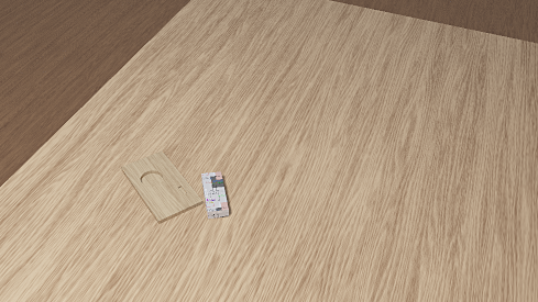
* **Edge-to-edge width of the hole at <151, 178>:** 4.3 centimeters
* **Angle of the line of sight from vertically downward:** 47 degrees
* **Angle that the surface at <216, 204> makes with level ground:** 2 degrees
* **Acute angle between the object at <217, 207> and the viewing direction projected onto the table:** 16 degrees
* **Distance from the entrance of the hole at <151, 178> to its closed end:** 0.8 centimeters
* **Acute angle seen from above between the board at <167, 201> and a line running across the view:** 54 degrees
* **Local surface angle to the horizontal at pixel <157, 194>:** 0 degrees
